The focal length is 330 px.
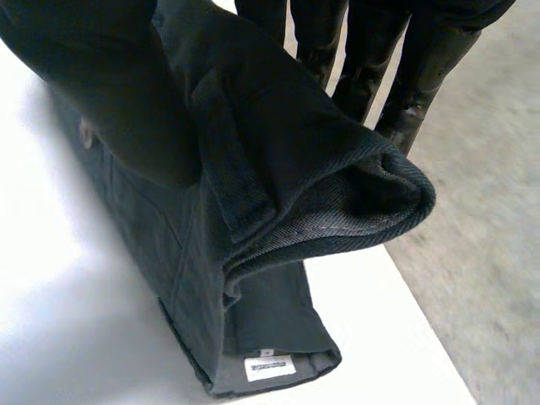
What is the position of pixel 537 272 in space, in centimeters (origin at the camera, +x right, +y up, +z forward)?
(46.4, -12.5, 56.6)

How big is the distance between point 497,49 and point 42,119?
761mm

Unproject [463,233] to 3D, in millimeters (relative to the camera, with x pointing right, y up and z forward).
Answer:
(377, -64, 633)

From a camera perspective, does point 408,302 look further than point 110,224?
Yes

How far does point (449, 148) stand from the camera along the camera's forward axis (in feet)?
2.14

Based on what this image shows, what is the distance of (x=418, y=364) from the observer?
54.9 cm

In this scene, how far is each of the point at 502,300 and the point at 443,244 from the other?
13.5 centimetres

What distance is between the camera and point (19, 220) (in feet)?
1.21

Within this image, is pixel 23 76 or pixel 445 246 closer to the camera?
pixel 23 76

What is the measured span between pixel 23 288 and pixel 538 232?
2.473 feet

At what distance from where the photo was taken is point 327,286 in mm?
495

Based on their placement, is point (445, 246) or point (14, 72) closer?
point (14, 72)

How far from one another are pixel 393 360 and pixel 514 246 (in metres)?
0.31

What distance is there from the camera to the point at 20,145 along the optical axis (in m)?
0.41

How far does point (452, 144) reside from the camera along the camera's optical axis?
0.65 metres

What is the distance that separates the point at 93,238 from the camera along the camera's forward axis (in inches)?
15.68

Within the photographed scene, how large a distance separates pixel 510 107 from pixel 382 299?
0.42 meters

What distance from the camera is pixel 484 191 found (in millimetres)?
614

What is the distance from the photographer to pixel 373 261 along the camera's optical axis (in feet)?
2.09

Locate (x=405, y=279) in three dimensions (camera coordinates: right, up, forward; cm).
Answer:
(29.0, -16.8, 69.4)

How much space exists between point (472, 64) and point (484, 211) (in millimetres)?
281
